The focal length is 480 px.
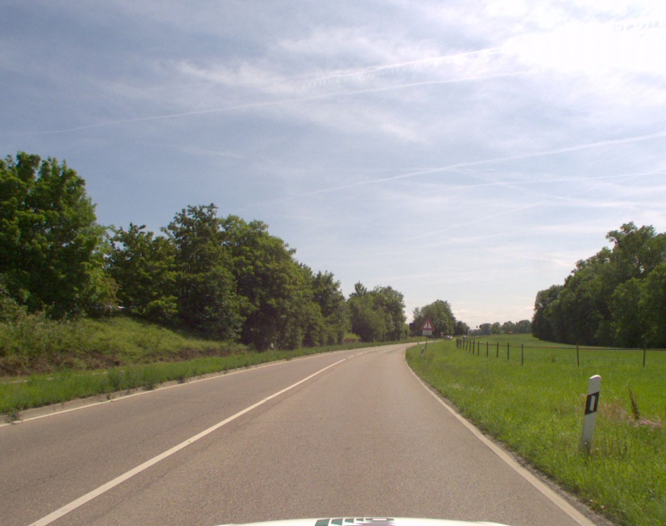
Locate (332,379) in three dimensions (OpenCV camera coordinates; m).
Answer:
(-0.01, 4.05, 16.66)

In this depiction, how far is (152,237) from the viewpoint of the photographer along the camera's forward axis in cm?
3458

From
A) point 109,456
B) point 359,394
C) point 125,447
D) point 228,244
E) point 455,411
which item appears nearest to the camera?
point 109,456

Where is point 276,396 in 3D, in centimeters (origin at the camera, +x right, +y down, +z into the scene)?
(-141, 328, 1172)

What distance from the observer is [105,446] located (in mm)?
6469

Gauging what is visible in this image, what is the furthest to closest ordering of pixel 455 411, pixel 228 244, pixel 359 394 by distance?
pixel 228 244 → pixel 359 394 → pixel 455 411

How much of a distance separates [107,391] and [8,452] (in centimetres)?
609

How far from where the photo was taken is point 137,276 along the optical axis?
3534cm

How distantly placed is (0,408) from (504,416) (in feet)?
29.1

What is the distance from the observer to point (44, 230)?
88.7ft

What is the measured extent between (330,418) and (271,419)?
3.46 feet

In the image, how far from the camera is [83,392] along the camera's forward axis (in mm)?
11070

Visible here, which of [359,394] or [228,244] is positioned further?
[228,244]

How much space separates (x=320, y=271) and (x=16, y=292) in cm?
5398

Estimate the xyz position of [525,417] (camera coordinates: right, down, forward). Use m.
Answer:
(2.99, 2.36, 7.19)

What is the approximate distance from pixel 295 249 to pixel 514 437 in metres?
41.0

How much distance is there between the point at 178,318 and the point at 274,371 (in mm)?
16093

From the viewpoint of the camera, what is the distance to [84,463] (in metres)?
5.55

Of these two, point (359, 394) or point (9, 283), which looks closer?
point (359, 394)

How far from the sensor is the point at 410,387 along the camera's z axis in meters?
14.2

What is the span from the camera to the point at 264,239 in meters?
47.8

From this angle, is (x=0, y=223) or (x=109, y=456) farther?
(x=0, y=223)

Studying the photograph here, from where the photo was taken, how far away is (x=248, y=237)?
44.4 meters
